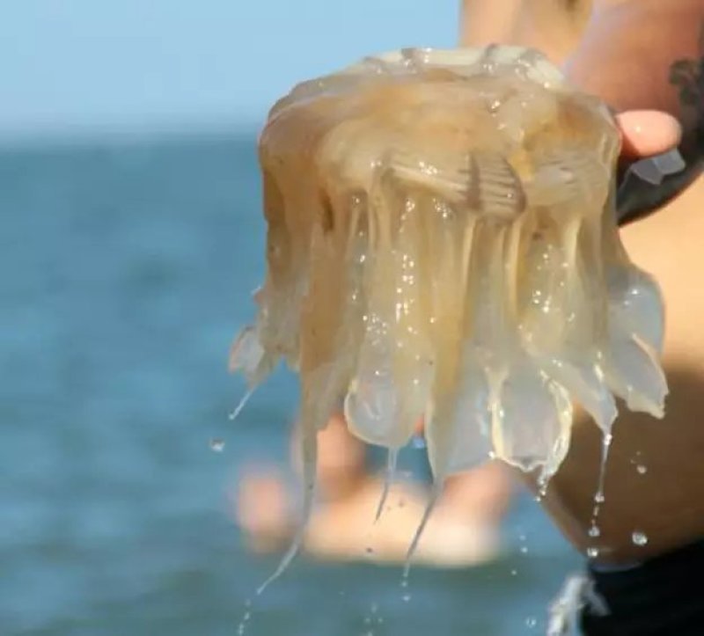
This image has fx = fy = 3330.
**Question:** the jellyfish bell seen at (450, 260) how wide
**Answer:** Roughly 0.16 m.

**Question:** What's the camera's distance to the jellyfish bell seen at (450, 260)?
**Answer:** Roughly 1.26 m.

